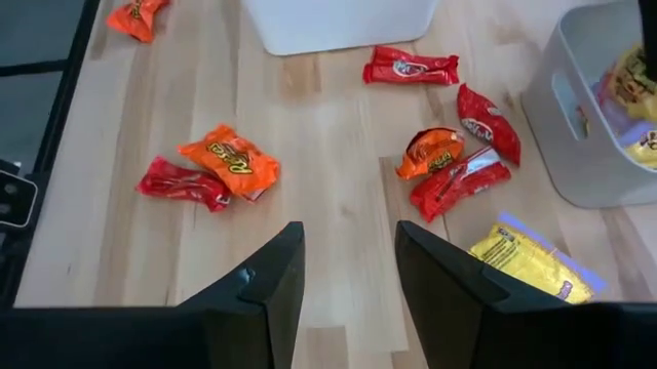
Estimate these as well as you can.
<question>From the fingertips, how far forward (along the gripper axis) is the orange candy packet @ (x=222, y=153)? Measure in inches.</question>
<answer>Around 7.2 in to go.</answer>
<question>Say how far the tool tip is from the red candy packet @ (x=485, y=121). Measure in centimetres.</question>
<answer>It's 22.1 cm.</answer>
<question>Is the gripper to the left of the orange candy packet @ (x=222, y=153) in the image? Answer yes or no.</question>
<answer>No.</answer>
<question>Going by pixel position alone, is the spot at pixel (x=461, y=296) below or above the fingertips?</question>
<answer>In the frame, the spot at pixel (x=461, y=296) is below the fingertips.</answer>
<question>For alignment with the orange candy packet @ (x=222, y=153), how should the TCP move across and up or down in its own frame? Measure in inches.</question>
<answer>Go 4.0 in to the left and 0.9 in down.</answer>
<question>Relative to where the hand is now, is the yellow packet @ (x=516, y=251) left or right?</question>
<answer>Should be right.</answer>
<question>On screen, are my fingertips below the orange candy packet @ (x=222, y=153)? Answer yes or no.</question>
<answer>Yes.</answer>
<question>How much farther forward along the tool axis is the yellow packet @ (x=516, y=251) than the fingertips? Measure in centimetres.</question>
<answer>10.8 cm.</answer>
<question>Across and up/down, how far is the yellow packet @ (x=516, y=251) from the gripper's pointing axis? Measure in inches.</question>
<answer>To line the gripper up with the yellow packet @ (x=516, y=251) in its own frame, it should move 4.9 in to the right and 2.9 in down.</answer>
